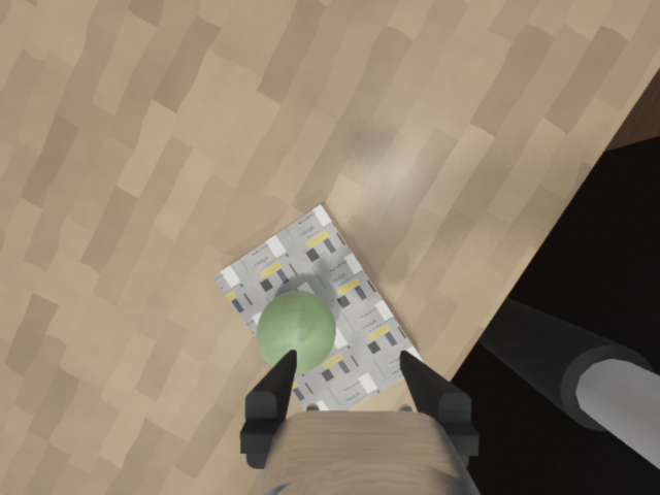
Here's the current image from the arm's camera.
To line up with the ball at [296, 330], the gripper must shift left.
For pointing at the book at [349, 298], the required shift in the wrist image is up.
The distance from the fingertips to pixel [264, 259] is 13 cm.
To face pixel [632, 53] head-on, the hand should translate 27 cm to the right and 25 cm up.
The book at [349, 298] lies ahead of the gripper tips, along the gripper axis, by 9 cm.
Measured at the fingertips, my distance to pixel [624, 44] is 38 cm.
